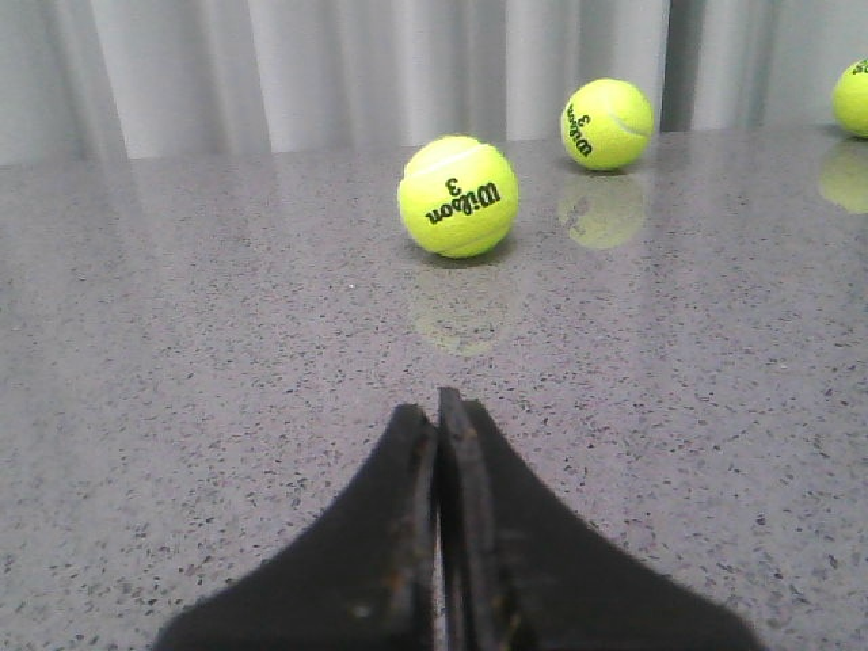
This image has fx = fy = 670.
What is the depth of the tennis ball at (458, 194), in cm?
34.1
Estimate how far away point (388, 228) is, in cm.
42.3
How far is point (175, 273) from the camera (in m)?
0.378
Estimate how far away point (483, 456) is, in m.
0.090
